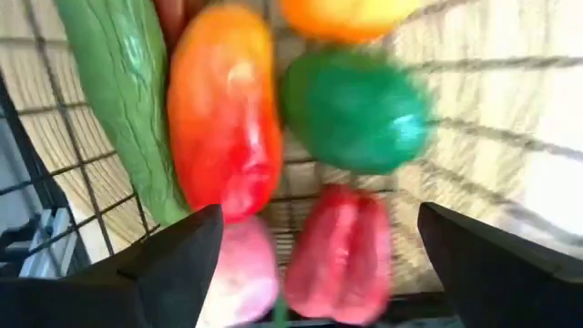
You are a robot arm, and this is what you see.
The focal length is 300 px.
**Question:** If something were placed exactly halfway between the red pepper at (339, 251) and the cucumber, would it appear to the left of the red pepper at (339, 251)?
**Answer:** Yes.

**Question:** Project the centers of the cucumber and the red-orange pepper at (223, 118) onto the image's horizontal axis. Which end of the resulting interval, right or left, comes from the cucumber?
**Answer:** Left.

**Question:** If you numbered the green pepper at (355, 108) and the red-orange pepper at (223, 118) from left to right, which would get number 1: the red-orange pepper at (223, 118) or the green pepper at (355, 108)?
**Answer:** The red-orange pepper.

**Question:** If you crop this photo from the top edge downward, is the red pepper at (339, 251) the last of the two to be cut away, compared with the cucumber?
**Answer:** Yes.

